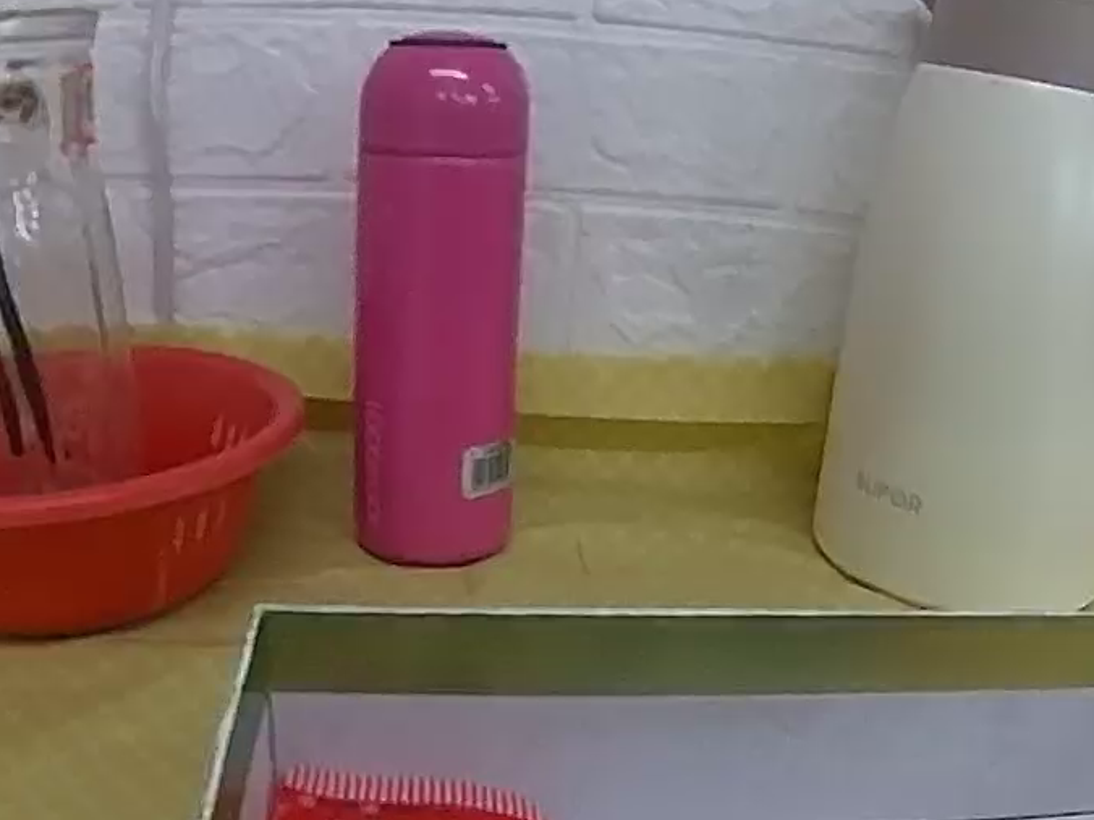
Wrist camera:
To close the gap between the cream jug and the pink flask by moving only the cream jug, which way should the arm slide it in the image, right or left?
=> left
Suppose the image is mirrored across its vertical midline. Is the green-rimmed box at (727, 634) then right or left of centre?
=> left
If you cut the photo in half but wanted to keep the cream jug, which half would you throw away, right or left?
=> left
